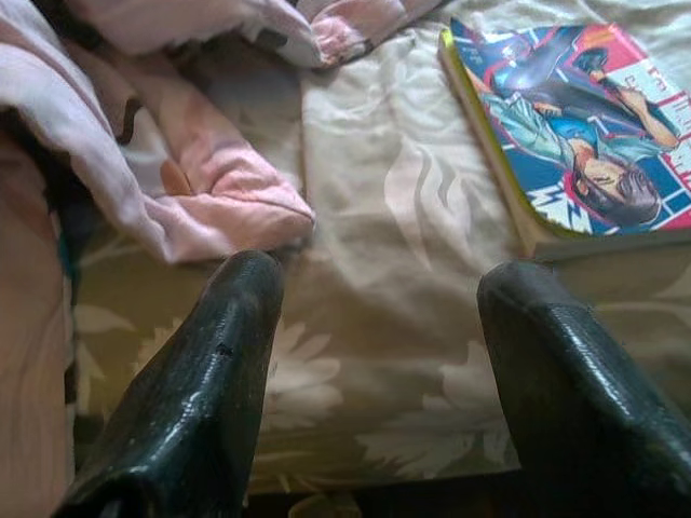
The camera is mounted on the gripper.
So how much further back is point (448, 336) than point (551, 312), then? Answer: 15.0 centimetres
What depth does the camera see point (23, 441) at? Answer: 19.8 centimetres
is point (581, 109) closer than 55 centimetres to the camera Answer: yes
Which of point (546, 21) and point (452, 216) is the camera farther from? Answer: point (546, 21)
